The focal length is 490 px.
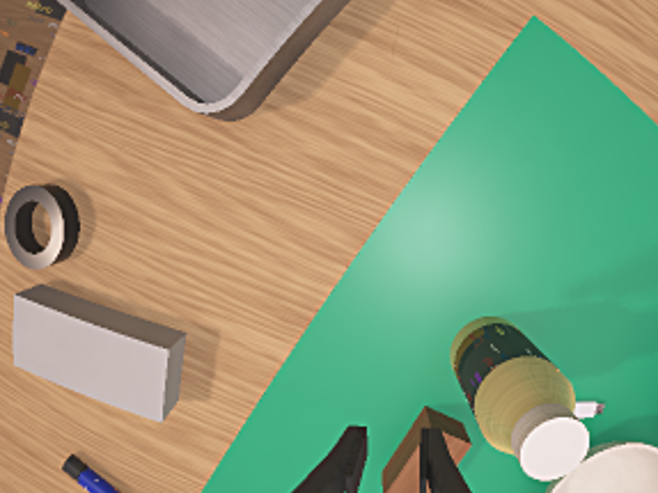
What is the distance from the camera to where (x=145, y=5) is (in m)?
0.26

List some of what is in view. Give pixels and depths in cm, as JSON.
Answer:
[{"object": "bottle", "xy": [519, 397], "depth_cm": 18.4}, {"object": "plug", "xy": [588, 409], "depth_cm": 27.1}, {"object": "block", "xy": [406, 457], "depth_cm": 26.5}]

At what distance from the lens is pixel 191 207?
0.908 ft

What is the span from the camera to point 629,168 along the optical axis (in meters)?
0.25

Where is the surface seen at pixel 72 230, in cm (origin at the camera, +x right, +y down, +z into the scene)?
(-16.0, -1.0, 27.5)

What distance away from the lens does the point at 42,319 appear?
0.860 feet

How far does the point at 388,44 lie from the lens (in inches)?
10.06

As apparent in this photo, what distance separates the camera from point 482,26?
0.818 ft

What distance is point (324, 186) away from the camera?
27.0 centimetres

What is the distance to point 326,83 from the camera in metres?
0.26

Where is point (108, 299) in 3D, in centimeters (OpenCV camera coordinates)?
(-14.1, 3.2, 28.9)
